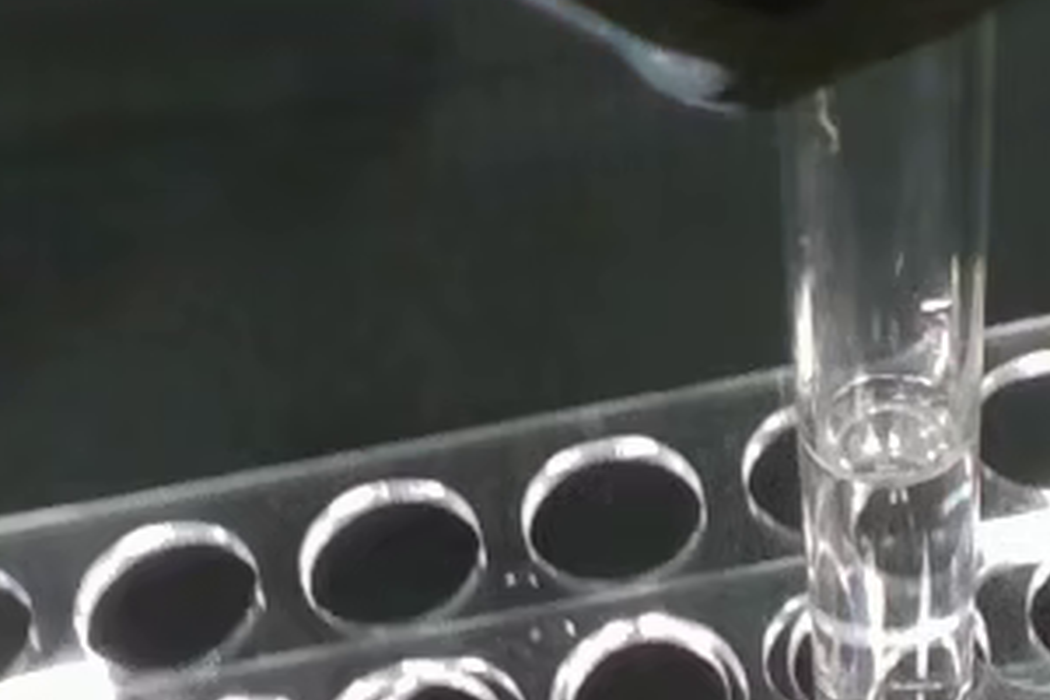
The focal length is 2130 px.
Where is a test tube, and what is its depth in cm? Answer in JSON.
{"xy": [887, 152], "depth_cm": 16.3}
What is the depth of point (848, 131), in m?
0.163
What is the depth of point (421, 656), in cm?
22.4
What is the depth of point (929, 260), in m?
0.173
